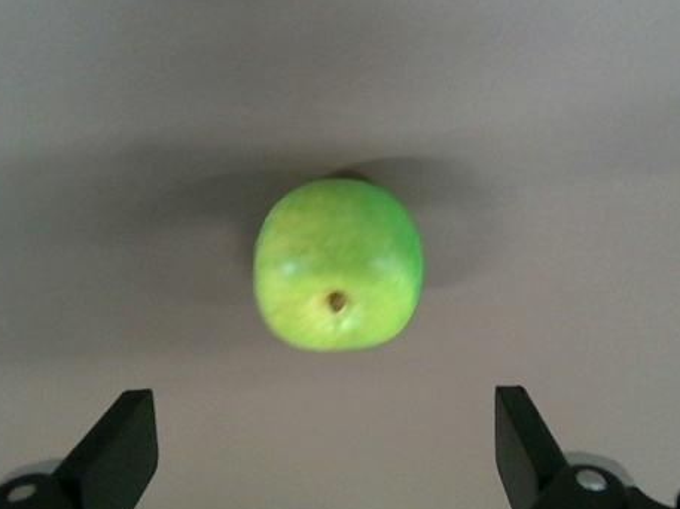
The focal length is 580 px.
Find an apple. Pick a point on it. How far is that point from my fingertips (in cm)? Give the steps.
Where the fingertips would meet: pixel (325, 398), depth: about 16.4 cm
Apple: pixel (338, 252), depth: about 23.9 cm
Forward = object depth - fingertip depth = 23.9 - 16.4 = 7.5 cm
Right of the fingertips: about 0.0 cm
Down from the fingertips: about -3.3 cm
Total distance = sqrt(forward^2 + right^2 + down^2) = sqrt(7.5^2 + 0.0^2 + (-3.3)^2) = 8.2 cm
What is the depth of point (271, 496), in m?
0.404
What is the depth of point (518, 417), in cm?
12.9
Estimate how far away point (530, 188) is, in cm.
29.3
